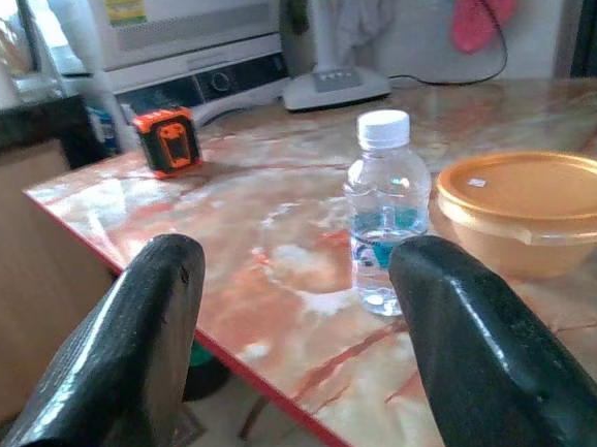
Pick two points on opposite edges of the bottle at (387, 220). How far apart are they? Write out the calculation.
True span ≈ 13.7 cm
Edge pixels: (387, 109), (387, 316)
Apparent span = 316 - 109 = 207 px
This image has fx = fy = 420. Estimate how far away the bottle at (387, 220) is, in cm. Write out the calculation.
Depth = focal length * true span / apparent span = 420 * 13.7 / 207 = 27.8 cm
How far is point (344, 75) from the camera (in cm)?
88.3
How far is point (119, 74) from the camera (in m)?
0.979
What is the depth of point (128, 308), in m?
0.068
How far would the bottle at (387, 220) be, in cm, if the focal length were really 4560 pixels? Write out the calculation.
Depth = focal length * true span / apparent span = 4560 * 13.7 / 207 = 301.8 cm
